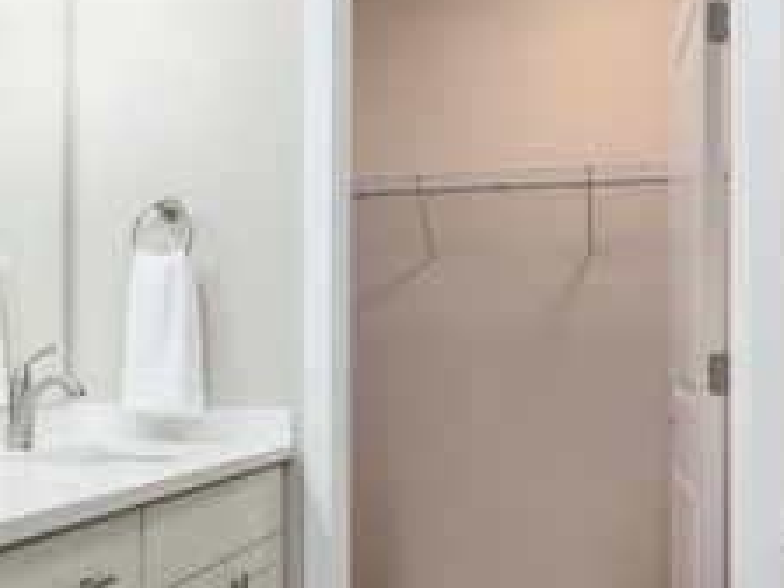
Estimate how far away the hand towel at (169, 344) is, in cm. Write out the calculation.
Edge pixels: (171, 250), (162, 418)
Actual size ≈ 38.3 cm
Size in pixels = √((171 − 162)² + (418 − 250)²) = 168 px
Focal length ≈ 930 px
Depth = focal length × actual size / size in pixels = 930 × 38.3 / 168 = 212.0 cm
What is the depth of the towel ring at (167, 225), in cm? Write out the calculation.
Edge pixels: (131, 225), (194, 225)
Actual size ≈ 14.9 cm
Size in pixels = 194 − 131 = 63 px
Depth = focal length × actual size / size in pixels = 930 × 14.9 / 63 = 220.0 cm
